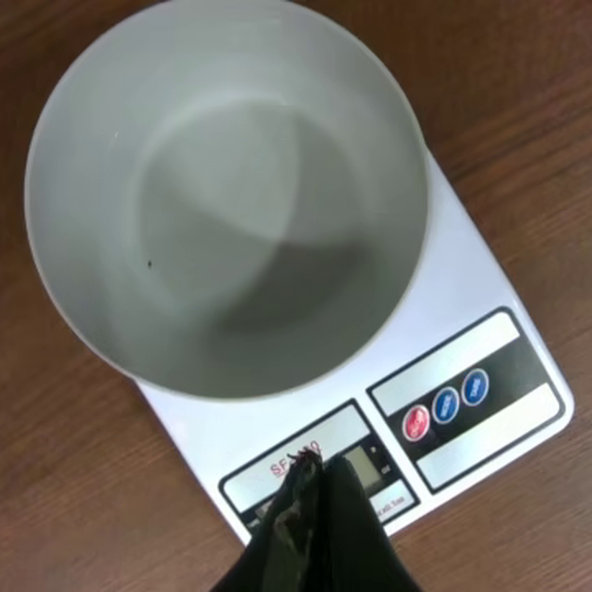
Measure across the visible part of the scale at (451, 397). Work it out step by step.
Physical span ~ 15.1 cm
Edges: (201, 482), (508, 285)
Apparent span = sqrt((508 - 201)**2 + (482 - 285)**2) = 365 px
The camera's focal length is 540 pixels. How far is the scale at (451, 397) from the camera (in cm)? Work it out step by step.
Distance = focal length * physical span / apparent span = 540 * 15.1 / 365 = 22.3 cm
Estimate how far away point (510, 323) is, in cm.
22.0
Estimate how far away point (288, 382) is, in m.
0.160
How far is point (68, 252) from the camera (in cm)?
16.8
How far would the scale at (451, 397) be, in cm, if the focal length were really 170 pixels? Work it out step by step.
Distance = focal length * physical span / apparent span = 170 * 15.1 / 365 = 7.0 cm
